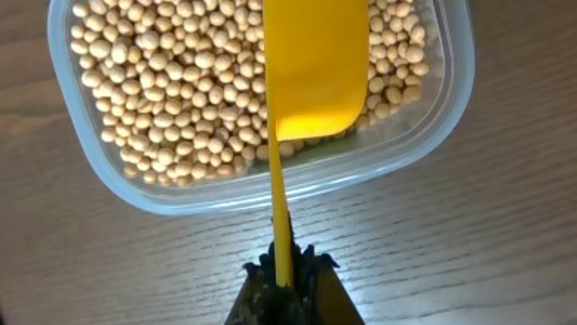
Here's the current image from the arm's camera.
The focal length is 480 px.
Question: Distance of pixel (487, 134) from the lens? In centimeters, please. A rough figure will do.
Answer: 25 centimeters

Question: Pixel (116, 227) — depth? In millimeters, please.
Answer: 291 millimeters

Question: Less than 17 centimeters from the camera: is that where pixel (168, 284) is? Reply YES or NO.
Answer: NO

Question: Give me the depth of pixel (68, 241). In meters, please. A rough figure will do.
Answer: 0.30 meters

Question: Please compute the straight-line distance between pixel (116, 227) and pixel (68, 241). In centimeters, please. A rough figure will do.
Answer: 3 centimeters

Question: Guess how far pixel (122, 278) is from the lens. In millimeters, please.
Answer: 300 millimeters

